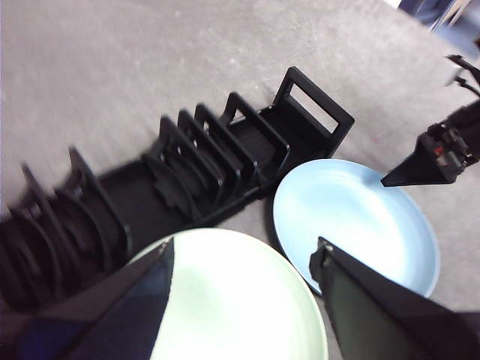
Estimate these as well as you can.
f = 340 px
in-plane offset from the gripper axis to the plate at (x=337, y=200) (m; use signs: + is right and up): (+0.120, -0.109)
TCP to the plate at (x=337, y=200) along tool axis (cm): 29.3
